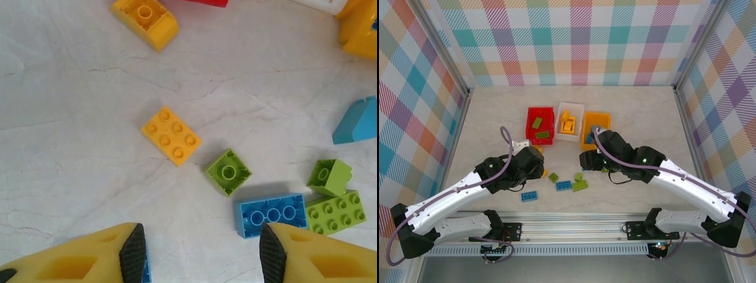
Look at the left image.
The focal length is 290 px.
I need the approach-axis distance from the fingertips to the small green square at pixel (228, 172). Answer: 156 mm
I want to know the distance between the gripper fingertips and the blue brick at pixel (270, 215). Answer: 198 mm
I'm trying to aim at the yellow slope at pixel (145, 18) — tell me the sideways and up/down shift. Answer: left 51 mm / up 46 mm
